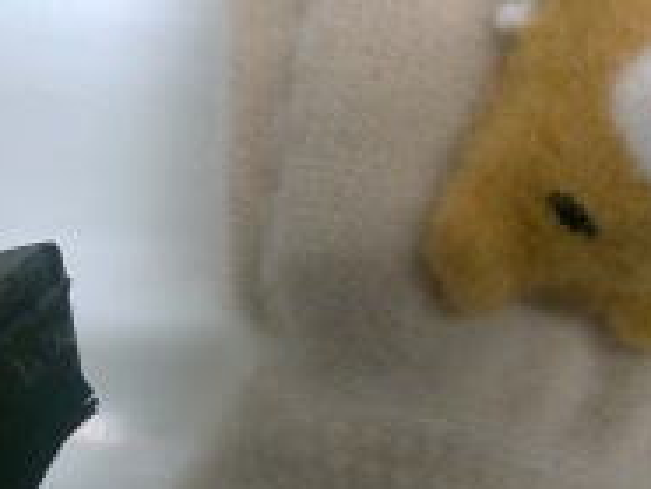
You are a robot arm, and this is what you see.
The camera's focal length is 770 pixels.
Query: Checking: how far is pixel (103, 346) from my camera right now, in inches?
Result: about 5.3 in
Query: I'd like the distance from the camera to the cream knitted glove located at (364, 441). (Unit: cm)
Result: about 9.2 cm
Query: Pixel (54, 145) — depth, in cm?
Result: about 13.2 cm
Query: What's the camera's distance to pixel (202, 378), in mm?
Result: about 137 mm
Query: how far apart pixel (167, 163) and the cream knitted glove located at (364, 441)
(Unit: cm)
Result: about 6.4 cm
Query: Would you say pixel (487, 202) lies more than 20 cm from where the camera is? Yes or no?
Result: no
